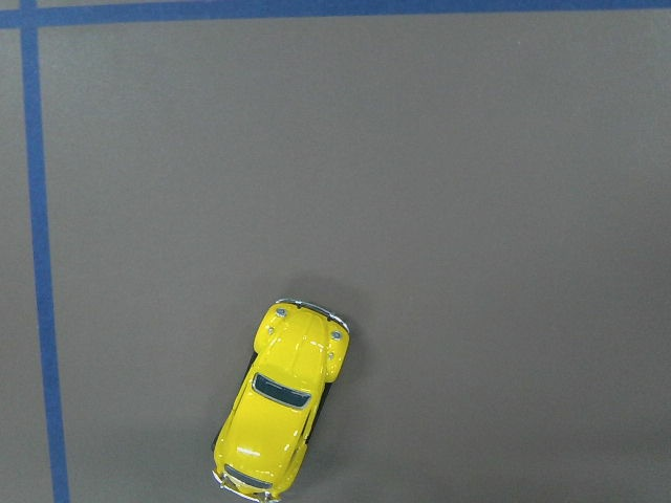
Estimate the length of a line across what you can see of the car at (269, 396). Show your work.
True size ≈ 4.1 cm
Edge pixels: (242, 385), (318, 416)
Size in the image = √((318 - 242)² + (416 - 385)²) = 82 px
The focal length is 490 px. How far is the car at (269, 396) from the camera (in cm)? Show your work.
Distance from the camera = focal length · true size / size in the image = 490 · 4.1 / 82 = 24.5 cm
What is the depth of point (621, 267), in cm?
26.2
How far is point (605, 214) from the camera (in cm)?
25.9
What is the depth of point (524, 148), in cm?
25.8
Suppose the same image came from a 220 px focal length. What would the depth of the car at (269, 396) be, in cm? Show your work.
Distance from the camera = focal length · true size / size in the image = 220 · 4.1 / 82 = 11.0 cm
